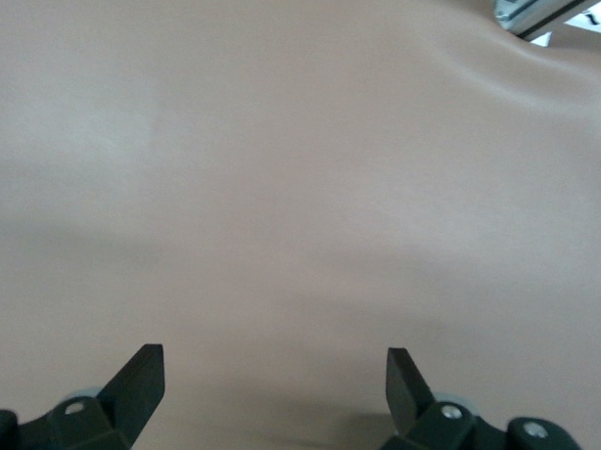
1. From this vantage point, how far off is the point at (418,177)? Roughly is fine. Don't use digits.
Four hundred ninety millimetres.
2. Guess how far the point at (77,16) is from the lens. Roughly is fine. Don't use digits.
Four hundred thirty-eight millimetres.
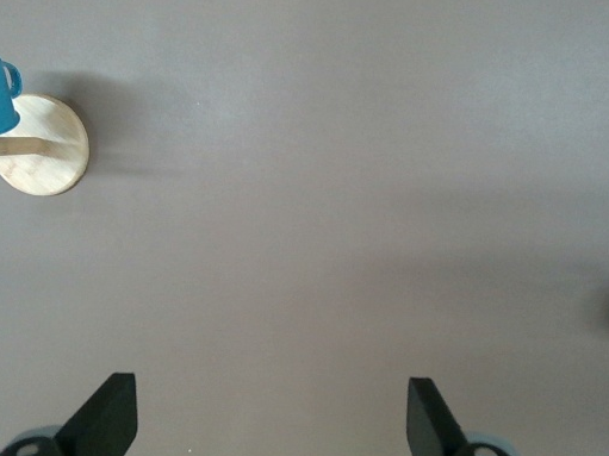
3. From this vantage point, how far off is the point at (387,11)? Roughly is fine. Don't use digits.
Five hundred sixty-three millimetres.
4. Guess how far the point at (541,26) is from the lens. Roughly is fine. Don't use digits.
Five hundred sixty-three millimetres.
